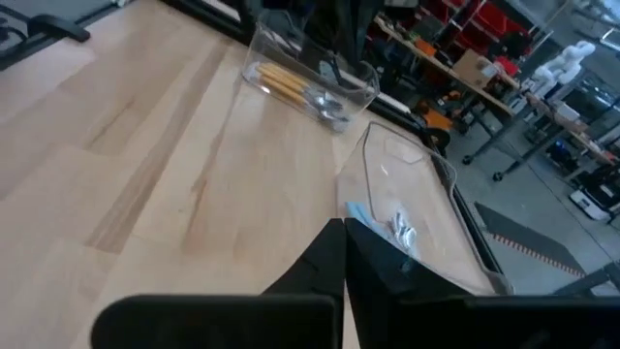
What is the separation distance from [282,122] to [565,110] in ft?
12.39

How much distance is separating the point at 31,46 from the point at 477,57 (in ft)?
10.43

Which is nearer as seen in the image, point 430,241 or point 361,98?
point 430,241

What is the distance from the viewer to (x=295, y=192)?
422mm

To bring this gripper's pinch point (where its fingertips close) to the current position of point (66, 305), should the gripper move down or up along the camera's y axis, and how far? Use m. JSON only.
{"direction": "down", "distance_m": 0.073}

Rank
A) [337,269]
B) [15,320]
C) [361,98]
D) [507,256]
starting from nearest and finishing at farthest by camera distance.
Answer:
[337,269], [15,320], [361,98], [507,256]

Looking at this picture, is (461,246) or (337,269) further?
(461,246)

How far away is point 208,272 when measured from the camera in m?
0.28

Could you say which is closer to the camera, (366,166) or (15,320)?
(15,320)

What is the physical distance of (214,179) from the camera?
36.3 cm

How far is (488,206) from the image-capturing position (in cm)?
300.1

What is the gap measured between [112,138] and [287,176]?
210 millimetres

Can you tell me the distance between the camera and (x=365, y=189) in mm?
518

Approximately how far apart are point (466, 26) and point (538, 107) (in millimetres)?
1248

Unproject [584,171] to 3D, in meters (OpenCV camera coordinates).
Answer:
(3.829, -0.042, 4.377)

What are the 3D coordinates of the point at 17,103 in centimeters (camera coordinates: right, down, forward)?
(-28.9, -6.9, 30.2)

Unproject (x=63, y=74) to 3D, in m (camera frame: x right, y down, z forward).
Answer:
(-0.289, -0.115, 0.356)

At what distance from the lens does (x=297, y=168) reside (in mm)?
463

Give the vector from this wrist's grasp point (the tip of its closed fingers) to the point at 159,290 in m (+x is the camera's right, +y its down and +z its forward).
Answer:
(-0.135, 0.075, 0.141)

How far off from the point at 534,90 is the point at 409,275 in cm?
375.0

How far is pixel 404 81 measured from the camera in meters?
2.98

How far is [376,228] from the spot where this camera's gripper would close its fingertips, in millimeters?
346

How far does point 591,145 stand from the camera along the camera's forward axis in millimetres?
4079

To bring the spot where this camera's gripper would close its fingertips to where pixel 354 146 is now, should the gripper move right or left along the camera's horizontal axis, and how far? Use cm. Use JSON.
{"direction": "right", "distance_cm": 6.6}

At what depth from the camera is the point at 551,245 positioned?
3.10 meters

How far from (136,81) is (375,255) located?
444 millimetres

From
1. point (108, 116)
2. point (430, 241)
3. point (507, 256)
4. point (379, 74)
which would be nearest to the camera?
point (108, 116)
